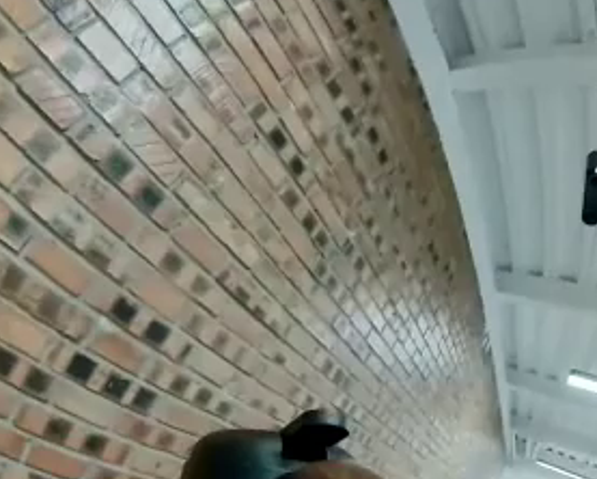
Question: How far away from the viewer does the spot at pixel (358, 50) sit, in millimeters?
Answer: 931 mm

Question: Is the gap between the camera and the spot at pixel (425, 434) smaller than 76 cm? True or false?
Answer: false

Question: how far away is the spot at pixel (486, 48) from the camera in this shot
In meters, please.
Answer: 1.307 m

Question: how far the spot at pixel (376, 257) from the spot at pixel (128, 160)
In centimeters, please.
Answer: 74.7 cm

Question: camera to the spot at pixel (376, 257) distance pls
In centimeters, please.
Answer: 103.8 cm

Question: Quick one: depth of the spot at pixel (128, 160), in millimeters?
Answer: 563 mm

